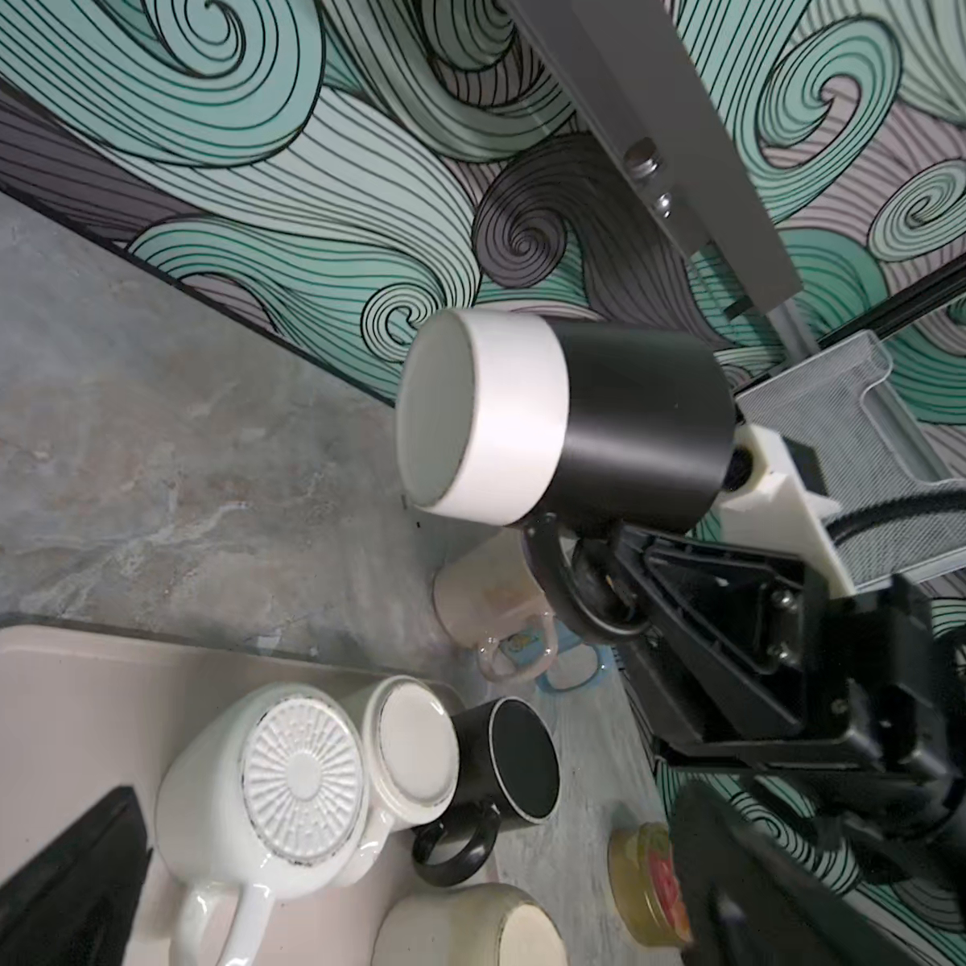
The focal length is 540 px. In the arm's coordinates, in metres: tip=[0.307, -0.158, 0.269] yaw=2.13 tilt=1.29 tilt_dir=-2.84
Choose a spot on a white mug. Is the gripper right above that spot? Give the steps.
White mug: pixel (264, 790)
Going straight down, the gripper lands at: (12, 941)
Error right in the image ≈ 0.065 m
Error up in the image ≈ 0.050 m
Image right, in the arm's axes = (cos(yaw), sin(yaw)) = (cos(2.13), sin(2.13)) = (-0.531, 0.848)
Image up, in the arm's axes = (-sin(yaw), cos(yaw)) = (-0.848, -0.531)
Move = error right * image right + error up * image up = 0.065 * (-0.531, 0.848) + 0.050 * (-0.848, -0.531) = (-0.077, 0.029) m
Goal = tip + move = (0.307, -0.158) + (-0.077, 0.029) = (0.230, -0.129) m
Distance to move = sqrt((-0.077)^2 + 0.029^2) = 0.082 m
Lined up (within 0.02 m)? 0.082 >= 0.02, so no
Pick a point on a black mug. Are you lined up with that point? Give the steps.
Black mug: pixel (510, 776)
Going straight down, the gripper lands at: (12, 941)
Error right in the image ≈ 0.241 m
Error up in the image ≈ 0.087 m
Image right, in the arm's axes = (cos(yaw), sin(yaw)) = (cos(2.13), sin(2.13)) = (-0.531, 0.848)
Image up, in the arm's axes = (-sin(yaw), cos(yaw)) = (-0.848, -0.531)
Move = error right * image right + error up * image up = 0.241 * (-0.531, 0.848) + 0.087 * (-0.848, -0.531) = (-0.202, 0.158) m
Goal = tip + move = (0.307, -0.158) + (-0.202, 0.158) = (0.105, 0.000) m
Distance to move = sqrt((-0.202)^2 + 0.158^2) = 0.256 m
Lined up (within 0.02 m)? 0.256 >= 0.02, so no
